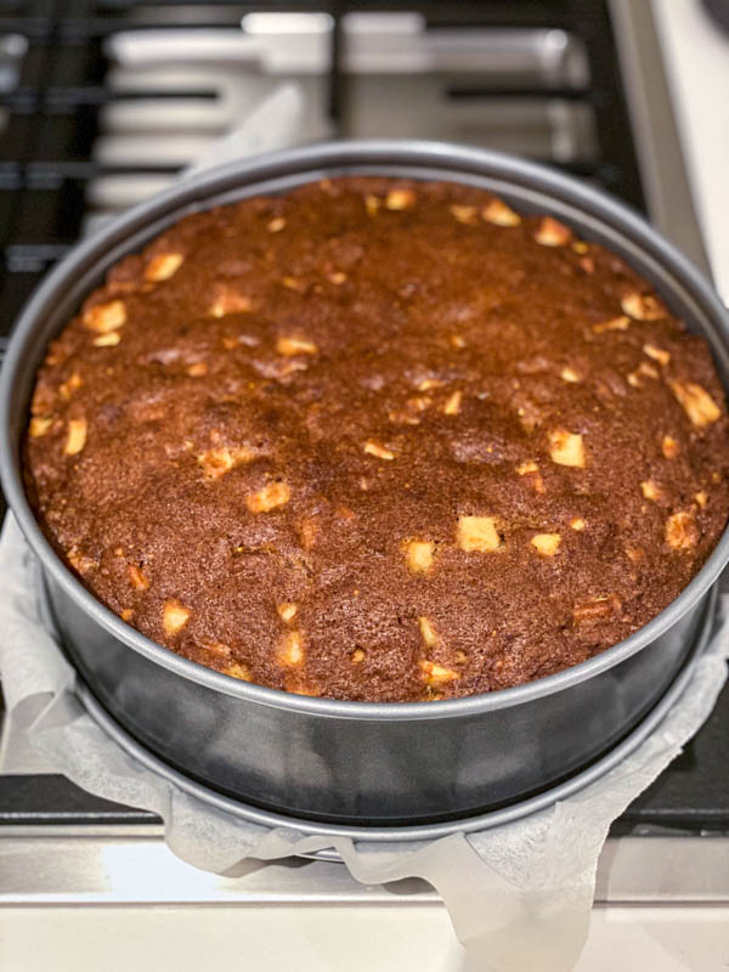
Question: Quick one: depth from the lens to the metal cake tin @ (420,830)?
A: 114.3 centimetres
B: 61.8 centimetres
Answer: B

